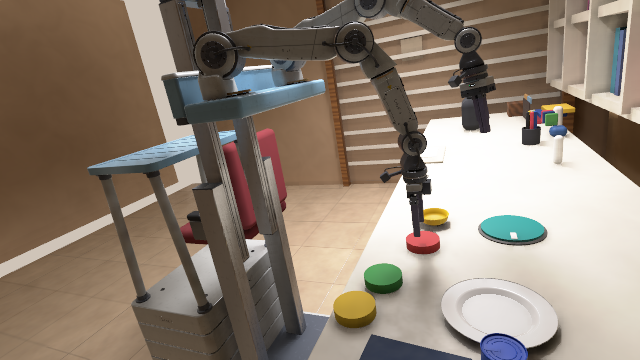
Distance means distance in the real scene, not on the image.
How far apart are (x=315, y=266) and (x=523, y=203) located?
156.1cm

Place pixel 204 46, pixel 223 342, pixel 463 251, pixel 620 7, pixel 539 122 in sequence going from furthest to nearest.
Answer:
pixel 539 122 > pixel 620 7 > pixel 223 342 > pixel 463 251 > pixel 204 46

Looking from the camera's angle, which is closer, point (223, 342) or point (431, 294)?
point (431, 294)

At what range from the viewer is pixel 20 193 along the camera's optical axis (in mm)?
3646

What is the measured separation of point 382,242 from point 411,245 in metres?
0.116

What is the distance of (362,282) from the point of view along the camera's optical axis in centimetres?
91.5

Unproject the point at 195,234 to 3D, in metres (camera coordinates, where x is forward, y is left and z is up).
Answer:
(1.891, 0.697, -0.305)

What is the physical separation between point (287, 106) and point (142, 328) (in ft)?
10.314

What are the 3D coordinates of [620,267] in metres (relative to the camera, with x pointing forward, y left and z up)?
(0.806, -0.717, -0.209)

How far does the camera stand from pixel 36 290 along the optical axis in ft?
9.184

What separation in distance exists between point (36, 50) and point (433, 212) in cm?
473.0

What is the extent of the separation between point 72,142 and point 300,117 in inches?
110.86

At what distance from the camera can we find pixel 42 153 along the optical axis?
3844 mm

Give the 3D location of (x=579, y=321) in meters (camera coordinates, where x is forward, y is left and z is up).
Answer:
(0.676, -0.520, -0.283)

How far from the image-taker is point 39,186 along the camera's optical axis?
12.494ft

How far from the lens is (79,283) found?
279.4 cm

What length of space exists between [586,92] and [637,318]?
1607mm

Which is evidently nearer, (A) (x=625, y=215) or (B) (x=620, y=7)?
(A) (x=625, y=215)

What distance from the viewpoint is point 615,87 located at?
1678 mm

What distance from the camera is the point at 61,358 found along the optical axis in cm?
195.6

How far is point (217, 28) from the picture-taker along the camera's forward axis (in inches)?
39.25

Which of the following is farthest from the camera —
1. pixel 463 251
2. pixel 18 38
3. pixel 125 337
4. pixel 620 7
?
pixel 18 38

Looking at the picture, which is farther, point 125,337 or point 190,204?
point 190,204
